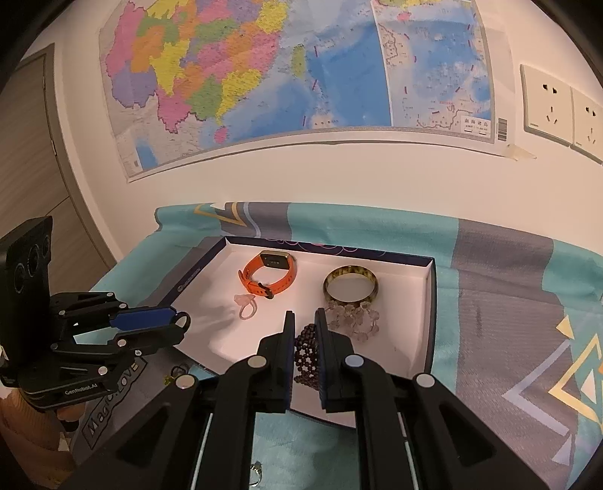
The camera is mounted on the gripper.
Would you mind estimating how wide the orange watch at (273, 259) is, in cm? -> 6.8
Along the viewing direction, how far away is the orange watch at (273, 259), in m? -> 0.297
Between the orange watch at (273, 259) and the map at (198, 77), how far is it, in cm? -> 34.8
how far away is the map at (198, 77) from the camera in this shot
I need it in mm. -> 274
